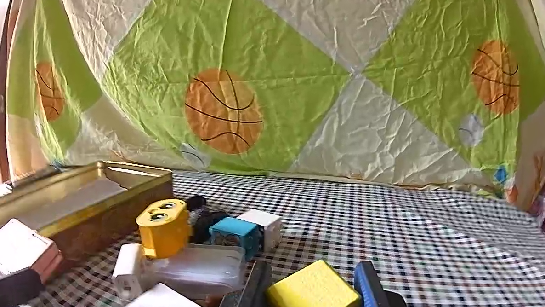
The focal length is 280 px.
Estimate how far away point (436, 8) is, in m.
0.420
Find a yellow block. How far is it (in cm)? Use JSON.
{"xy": [314, 305], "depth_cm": 9.7}
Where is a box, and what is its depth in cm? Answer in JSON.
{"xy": [270, 224], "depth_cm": 28.9}
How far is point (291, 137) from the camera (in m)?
0.501
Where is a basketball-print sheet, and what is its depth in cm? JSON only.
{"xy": [349, 29], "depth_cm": 44.0}
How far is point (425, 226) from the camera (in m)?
0.379
